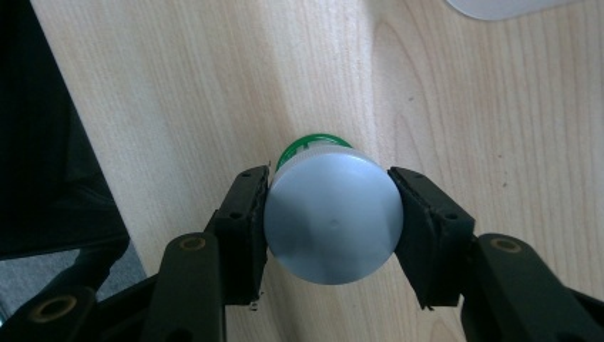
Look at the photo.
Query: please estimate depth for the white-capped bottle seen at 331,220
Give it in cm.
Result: Estimated at 7.9 centimeters.
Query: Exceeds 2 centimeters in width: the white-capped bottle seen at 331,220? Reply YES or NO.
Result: YES
